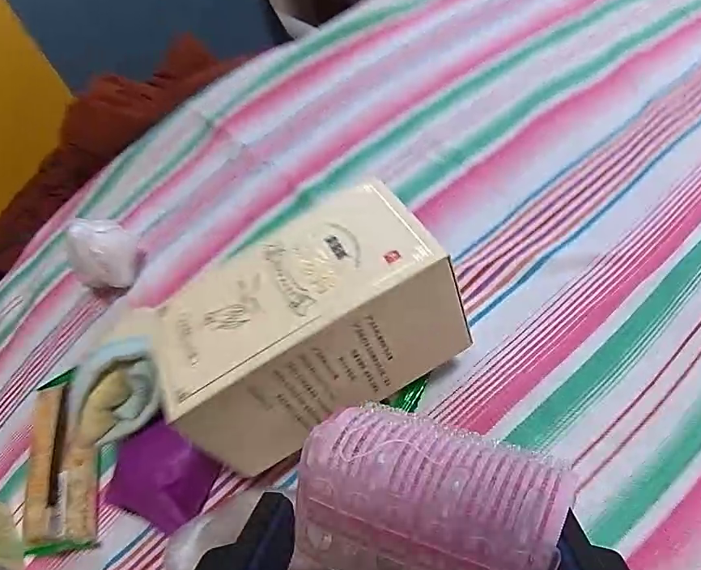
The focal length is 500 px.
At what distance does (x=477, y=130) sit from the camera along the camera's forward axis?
0.270m

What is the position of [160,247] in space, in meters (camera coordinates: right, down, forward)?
(-0.122, -0.027, 0.305)

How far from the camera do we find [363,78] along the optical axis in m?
0.334

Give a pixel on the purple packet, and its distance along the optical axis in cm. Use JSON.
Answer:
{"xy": [162, 475], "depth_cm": 17.8}

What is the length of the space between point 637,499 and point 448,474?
0.090 meters

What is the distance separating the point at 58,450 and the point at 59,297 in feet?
0.462

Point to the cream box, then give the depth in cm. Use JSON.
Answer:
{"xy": [306, 322], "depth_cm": 14.2}

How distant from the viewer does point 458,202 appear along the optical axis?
0.244m

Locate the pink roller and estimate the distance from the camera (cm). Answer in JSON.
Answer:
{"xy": [432, 525], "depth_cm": 9.6}

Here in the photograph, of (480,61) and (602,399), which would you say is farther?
(480,61)

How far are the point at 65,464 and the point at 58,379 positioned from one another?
6.0 cm

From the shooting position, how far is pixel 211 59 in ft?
2.090

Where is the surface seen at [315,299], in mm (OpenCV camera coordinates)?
(-10, 4, 146)

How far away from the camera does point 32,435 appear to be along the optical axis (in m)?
0.237

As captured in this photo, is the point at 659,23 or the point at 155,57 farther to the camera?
the point at 155,57

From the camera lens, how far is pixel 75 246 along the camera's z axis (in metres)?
0.289

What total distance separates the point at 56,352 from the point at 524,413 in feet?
0.954

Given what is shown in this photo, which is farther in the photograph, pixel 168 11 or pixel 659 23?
pixel 168 11

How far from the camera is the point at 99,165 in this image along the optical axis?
40.1 centimetres

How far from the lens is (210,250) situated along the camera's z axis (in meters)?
0.286
